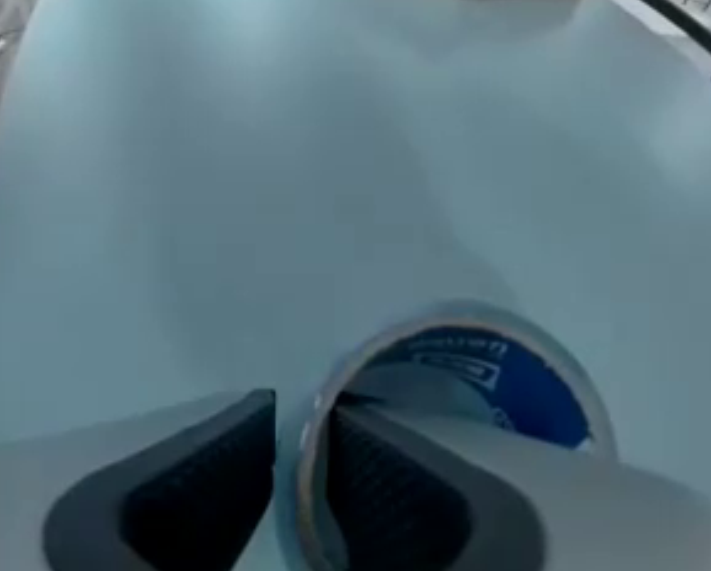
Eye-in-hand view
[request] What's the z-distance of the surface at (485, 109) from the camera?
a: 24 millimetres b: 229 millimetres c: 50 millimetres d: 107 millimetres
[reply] b
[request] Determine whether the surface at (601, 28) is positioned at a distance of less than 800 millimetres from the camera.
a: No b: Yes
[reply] b
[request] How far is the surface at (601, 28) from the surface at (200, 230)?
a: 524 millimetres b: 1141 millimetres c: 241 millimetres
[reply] a
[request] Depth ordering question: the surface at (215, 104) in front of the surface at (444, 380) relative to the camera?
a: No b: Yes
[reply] a
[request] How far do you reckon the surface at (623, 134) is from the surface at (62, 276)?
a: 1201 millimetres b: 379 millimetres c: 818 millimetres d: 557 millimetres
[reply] b
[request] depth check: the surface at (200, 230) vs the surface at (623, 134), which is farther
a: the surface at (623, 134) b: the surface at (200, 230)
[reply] a
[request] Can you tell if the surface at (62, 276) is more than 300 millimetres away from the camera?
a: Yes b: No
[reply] b
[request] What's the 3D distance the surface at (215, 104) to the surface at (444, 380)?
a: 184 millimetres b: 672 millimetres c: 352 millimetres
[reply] a
